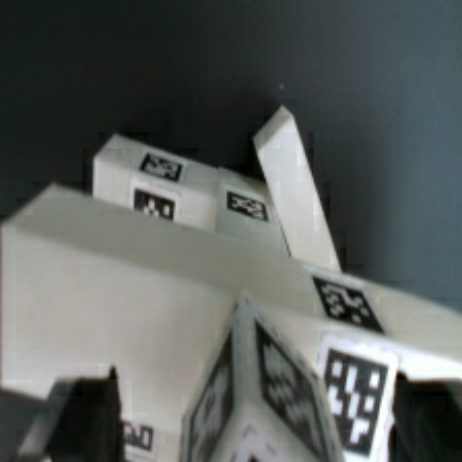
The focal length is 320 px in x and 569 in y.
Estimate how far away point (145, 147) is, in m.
0.186
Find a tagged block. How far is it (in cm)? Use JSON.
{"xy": [279, 392], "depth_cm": 7.3}
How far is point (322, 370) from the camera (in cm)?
10.1
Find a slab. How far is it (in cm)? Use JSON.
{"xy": [145, 269], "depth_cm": 9.5}
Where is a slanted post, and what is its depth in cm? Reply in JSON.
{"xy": [293, 182], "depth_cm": 16.4}
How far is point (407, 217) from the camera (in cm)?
20.2
